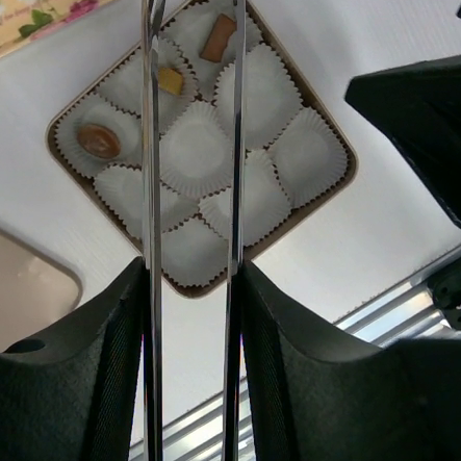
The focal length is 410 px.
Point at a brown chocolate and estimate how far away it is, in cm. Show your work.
Position in the image: (224, 29)
Edge pixels: (208, 61), (229, 18)
Size in the image = √((229 − 208)² + (61 − 18)²) = 48 px
Physical size ≈ 3.6 cm
Depth = focal length × physical size ÷ size in the image = 410 × 3.6 ÷ 48 = 30.8 cm
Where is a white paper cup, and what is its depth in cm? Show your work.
Position in the image: (309, 155)
Edge pixels: (286, 128), (327, 190)
Size in the image = √((327 − 286)² + (190 − 128)²) = 74 px
Physical size ≈ 6.3 cm
Depth = focal length × physical size ÷ size in the image = 410 × 6.3 ÷ 74 = 34.9 cm
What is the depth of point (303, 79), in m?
0.308
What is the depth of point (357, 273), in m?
0.406
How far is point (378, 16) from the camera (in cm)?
34.5
